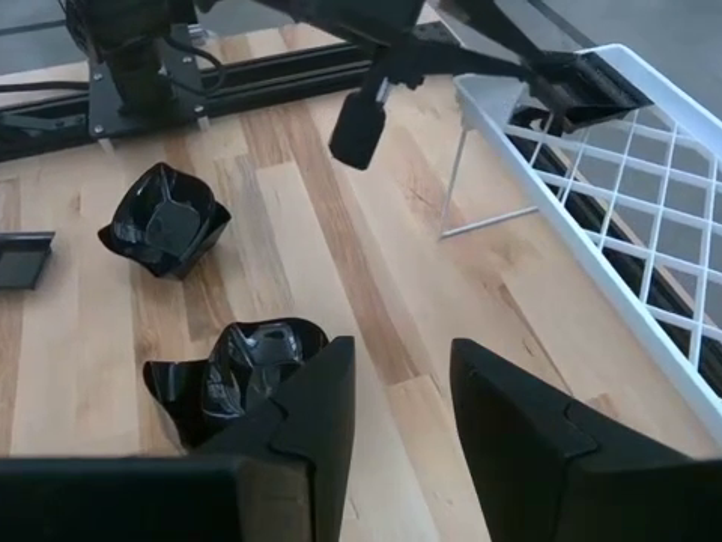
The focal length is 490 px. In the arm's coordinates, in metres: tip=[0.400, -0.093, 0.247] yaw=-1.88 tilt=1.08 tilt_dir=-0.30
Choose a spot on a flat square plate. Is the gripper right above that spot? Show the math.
Flat square plate: at (582, 92)
Going straight down, the gripper lands: below the image
Offset right in the image ≈ 0.132 m
Offset up in the image ≈ 0.234 m
Image right, in the arm's axes = (cos(yaw), sin(yaw)) = (cos(-1.88), sin(-1.88)) = (-0.304, -0.953)
Image up, in the arm's axes = (-sin(yaw), cos(yaw)) = (0.953, -0.304)
Move = offset right × image right + offset up × image up = 0.132 × (-0.304, -0.953) + 0.234 × (0.953, -0.304) = (0.183, -0.197) m
Goal = tip + move = (0.400, -0.093) + (0.183, -0.197) = (0.583, -0.290) m
Length of the move = √(0.183² + (-0.197)²) = 0.269 m
Lined up (within 0.02 m)? 0.269 ≥ 0.02, so no
